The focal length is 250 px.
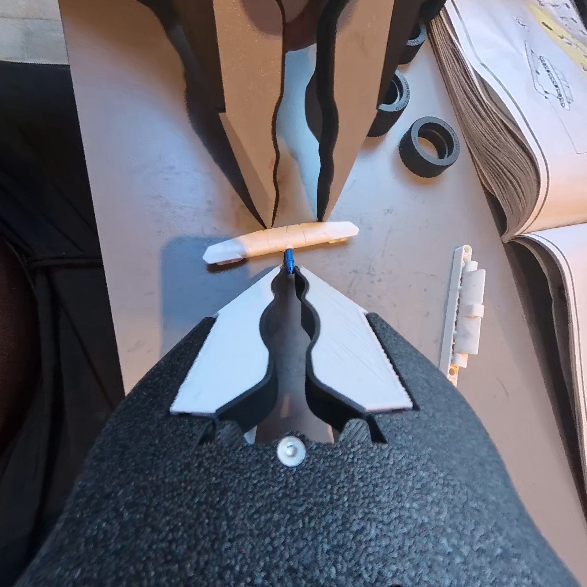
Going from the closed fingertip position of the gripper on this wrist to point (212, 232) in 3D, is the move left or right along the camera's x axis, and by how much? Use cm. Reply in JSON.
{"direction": "left", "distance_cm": 4.9}

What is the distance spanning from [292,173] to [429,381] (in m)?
0.15

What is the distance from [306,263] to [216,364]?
0.324 ft

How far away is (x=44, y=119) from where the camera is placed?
23.2cm

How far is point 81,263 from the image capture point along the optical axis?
0.22 metres

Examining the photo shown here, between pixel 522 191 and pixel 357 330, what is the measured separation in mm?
188

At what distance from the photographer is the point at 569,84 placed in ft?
0.65

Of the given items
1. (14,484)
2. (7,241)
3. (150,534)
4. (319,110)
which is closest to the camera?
(150,534)

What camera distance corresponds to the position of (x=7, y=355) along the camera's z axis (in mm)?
171

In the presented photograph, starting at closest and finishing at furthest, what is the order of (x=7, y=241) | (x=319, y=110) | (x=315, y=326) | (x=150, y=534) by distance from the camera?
(x=150, y=534) → (x=315, y=326) → (x=319, y=110) → (x=7, y=241)

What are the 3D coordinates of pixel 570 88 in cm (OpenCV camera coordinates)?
(22.1, -16.4, 19.6)

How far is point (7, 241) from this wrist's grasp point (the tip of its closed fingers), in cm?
24.2

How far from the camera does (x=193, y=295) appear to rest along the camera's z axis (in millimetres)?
141

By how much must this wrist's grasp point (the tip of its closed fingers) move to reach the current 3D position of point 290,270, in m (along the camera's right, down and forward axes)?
(-0.001, 0.000, -0.005)

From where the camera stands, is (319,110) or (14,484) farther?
(14,484)

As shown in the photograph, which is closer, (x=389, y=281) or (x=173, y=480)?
(x=173, y=480)

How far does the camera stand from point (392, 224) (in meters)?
0.18

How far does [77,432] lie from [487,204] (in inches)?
14.48

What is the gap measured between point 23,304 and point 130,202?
13.7 centimetres

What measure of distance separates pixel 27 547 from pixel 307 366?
25.0cm

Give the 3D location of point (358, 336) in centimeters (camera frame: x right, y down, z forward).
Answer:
(2.3, 1.5, 8.6)

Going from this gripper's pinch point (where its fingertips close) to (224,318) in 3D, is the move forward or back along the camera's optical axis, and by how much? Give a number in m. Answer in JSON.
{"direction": "back", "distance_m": 0.058}

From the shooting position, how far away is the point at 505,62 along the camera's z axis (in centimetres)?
19.3

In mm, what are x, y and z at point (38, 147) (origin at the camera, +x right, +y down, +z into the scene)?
(-235, -134, 227)

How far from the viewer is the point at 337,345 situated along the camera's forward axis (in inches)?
3.27

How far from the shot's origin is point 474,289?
0.525ft

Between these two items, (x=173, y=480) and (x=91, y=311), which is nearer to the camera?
(x=173, y=480)
